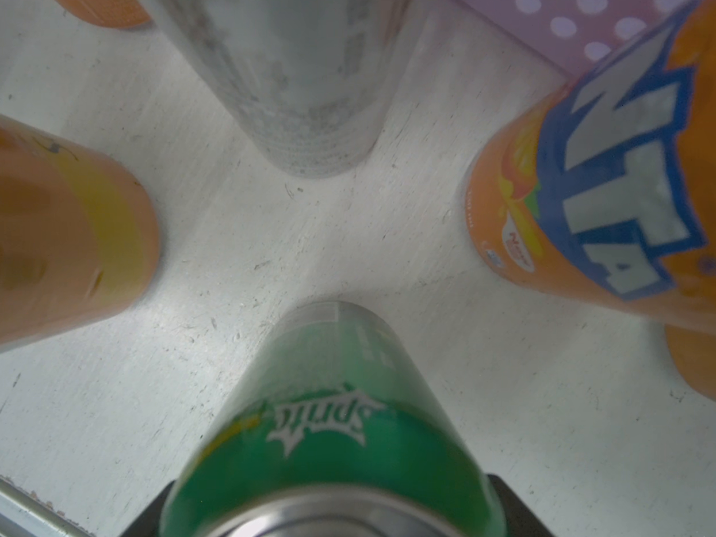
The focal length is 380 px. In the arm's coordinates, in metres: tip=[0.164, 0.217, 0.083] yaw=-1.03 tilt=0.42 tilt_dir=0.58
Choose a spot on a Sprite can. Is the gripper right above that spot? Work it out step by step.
Sprite can: at (330, 448)
Going straight down, the gripper lands at: (311, 387)
Offset right in the picture ≈ 0.003 m
Offset up in the picture ≈ 0.026 m, ignoring height (the point only appears below the landing spot because of the viewpoint)
Picture right, in the arm's axes = (cos(yaw), sin(yaw)) = (cos(-1.03), sin(-1.03)) = (0.515, -0.857)
Picture up, in the arm's axes = (-sin(yaw), cos(yaw)) = (0.857, 0.515)
Move = offset right * picture right + offset up * picture up = 0.003 * (0.515, -0.857) + 0.026 * (0.857, 0.515) = (0.024, 0.011) m
Target = tip + move = (0.164, 0.217) + (0.024, 0.011) = (0.188, 0.228) m
Distance to move = sqrt(0.024^2 + 0.011^2) = 0.026 m
Lined up (within 0.02 m)? 0.026 >= 0.02, so no
